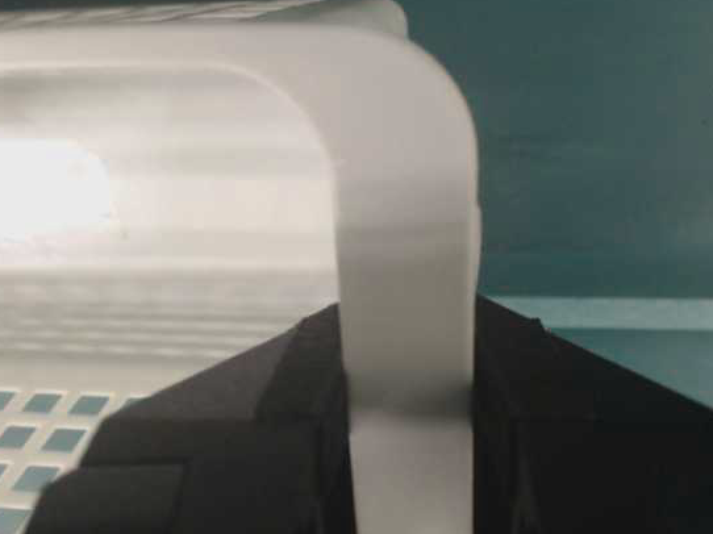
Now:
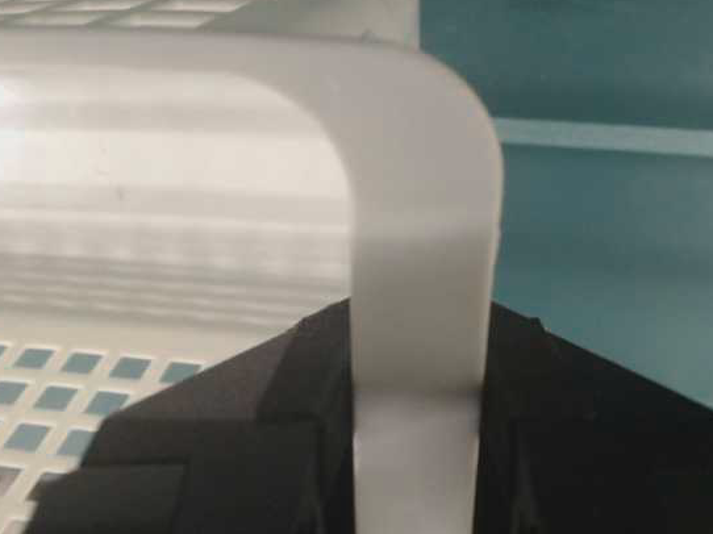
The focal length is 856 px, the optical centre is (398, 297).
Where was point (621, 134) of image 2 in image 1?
[603, 310]
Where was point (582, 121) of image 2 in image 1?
[548, 297]
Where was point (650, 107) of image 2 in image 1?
[638, 274]
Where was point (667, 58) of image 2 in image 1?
[656, 212]
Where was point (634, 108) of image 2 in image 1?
[617, 277]
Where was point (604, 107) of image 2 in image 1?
[576, 278]
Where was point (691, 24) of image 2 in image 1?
[684, 167]
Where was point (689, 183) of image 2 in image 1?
[701, 365]
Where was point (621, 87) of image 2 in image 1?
[596, 252]
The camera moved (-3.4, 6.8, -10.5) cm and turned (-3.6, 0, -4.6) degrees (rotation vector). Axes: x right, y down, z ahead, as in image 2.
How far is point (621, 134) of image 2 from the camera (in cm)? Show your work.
Match in image 1: (603, 310)
Lens distortion: small
Corrected for the turn = (603, 310) rotated by (3.6, 0, 4.6) degrees = (604, 273)
Disparity in y = 273 - 134 = 139 px
Pixels from centre = 273 - 297 = -24 px
Depth = (focal length · move down - pixels from centre · move ahead) / disparity = (856 · 6.8 - (-24) · (-10.5)) / 139 = (5820.8 - 252) / 139 = 5568.8 / 139 = 40.1 cm
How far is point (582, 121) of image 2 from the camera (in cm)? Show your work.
Match in image 1: (548, 297)
Lens distortion: small
Corrected for the turn = (548, 297) rotated by (3.6, 0, 4.6) degrees = (550, 255)
Disparity in y = 255 - 121 = 134 px
Pixels from centre = 255 - 297 = -42 px
Depth = (focal length · move down - pixels from centre · move ahead) / disparity = (856 · 6.8 - (-42) · (-10.5)) / 134 = (5820.8 - 441) / 134 = 5379.8 / 134 = 40.1 cm
